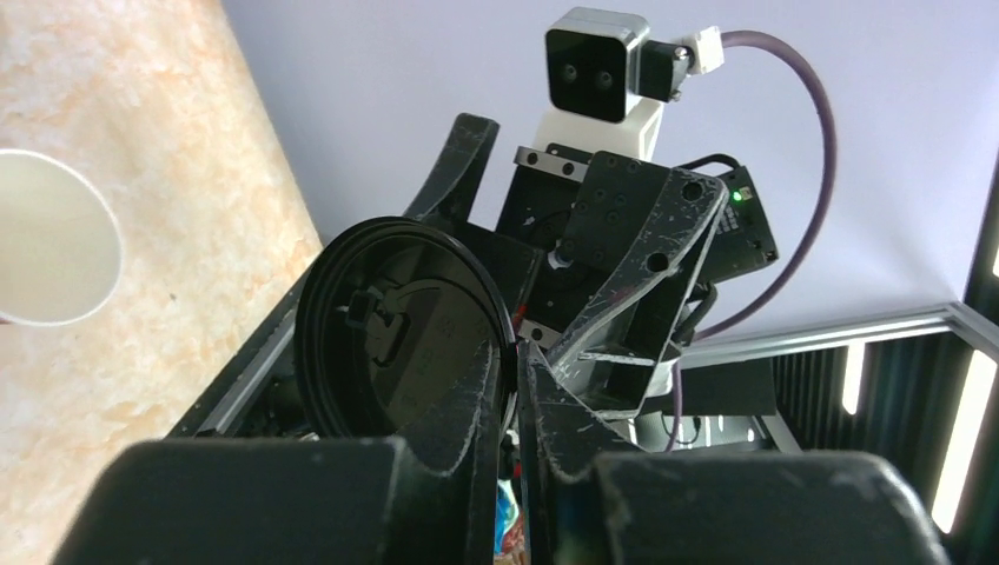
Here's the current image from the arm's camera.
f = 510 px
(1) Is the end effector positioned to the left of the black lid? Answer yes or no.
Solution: no
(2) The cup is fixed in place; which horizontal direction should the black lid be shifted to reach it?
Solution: left
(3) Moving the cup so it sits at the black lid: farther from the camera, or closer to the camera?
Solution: closer
